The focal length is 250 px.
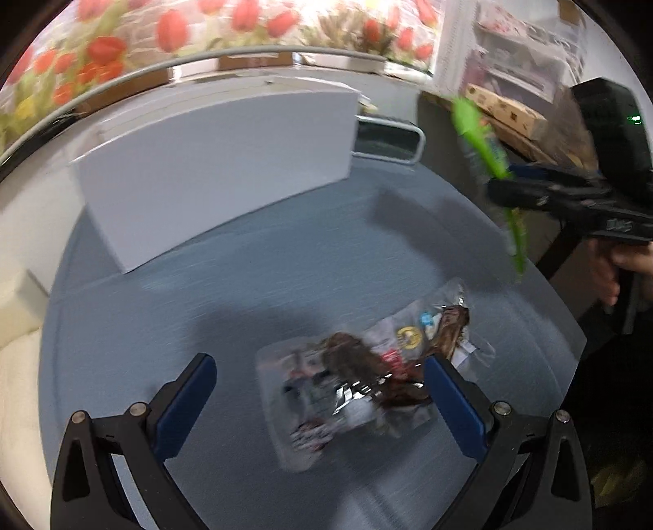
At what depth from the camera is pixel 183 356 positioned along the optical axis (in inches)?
5.70

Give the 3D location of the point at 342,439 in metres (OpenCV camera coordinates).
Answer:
(0.012, 0.091, 0.124)

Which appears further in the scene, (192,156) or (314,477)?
(192,156)

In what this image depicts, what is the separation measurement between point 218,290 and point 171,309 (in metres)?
0.041

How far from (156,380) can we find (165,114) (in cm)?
34.3

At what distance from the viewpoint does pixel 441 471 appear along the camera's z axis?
0.359 ft

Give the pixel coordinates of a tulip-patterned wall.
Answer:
[163,36]

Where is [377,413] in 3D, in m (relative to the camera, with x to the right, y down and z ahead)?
(0.032, 0.076, 0.128)

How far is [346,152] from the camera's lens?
27.3 cm

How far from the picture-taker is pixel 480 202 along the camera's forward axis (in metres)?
1.117

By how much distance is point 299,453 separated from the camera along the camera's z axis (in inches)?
4.59

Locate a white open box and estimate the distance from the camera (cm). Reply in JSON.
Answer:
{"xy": [212, 163], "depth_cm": 17.7}

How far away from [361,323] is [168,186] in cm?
18.5

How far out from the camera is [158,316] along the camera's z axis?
160 mm

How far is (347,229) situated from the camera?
23.8cm

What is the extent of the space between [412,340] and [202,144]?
8.29 inches

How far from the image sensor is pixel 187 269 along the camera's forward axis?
191 millimetres

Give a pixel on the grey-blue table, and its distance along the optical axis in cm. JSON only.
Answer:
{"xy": [254, 285], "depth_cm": 18.7}

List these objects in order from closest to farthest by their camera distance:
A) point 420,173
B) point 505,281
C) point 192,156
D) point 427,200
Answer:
point 192,156, point 505,281, point 427,200, point 420,173

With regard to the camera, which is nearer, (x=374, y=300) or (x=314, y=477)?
(x=314, y=477)
